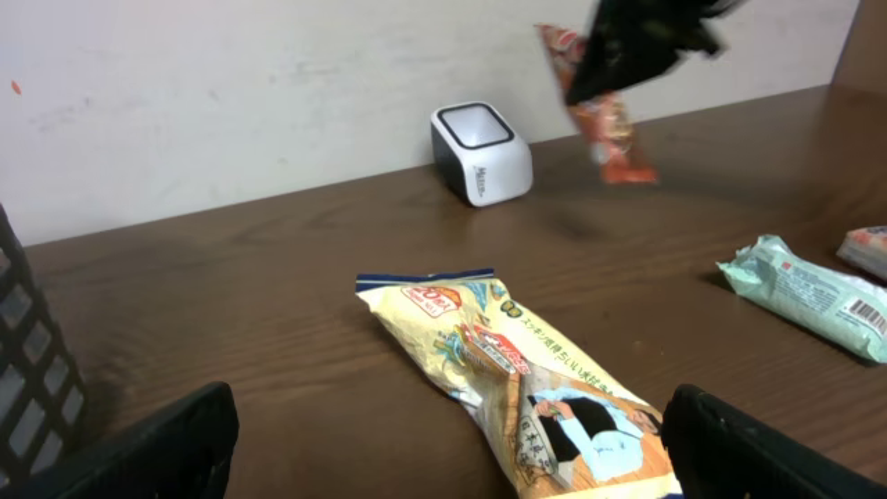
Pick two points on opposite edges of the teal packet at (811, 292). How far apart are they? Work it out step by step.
Actual size ≈ 4.2 cm
Endpoints: (797, 322), (824, 268)
Size in the image = sqrt((824 - 797)^2 + (322 - 268)^2) = 60 px
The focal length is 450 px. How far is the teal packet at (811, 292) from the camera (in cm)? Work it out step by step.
Distance from the camera = focal length * actual size / size in the image = 450 * 4.2 / 60 = 31.5 cm
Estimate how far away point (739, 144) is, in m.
0.64
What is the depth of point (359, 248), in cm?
46.1
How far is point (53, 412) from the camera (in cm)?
22.4
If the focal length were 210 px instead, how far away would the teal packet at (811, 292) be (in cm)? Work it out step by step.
Distance from the camera = focal length * actual size / size in the image = 210 * 4.2 / 60 = 14.7 cm
